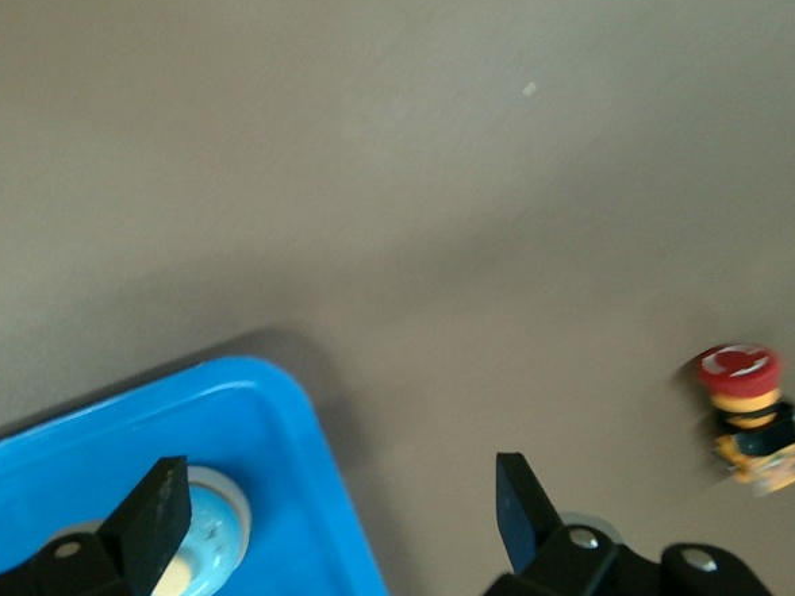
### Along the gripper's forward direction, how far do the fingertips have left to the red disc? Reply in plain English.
Estimated 4.5 inches.

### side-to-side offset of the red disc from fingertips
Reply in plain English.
Approximately 8.1 inches to the right.

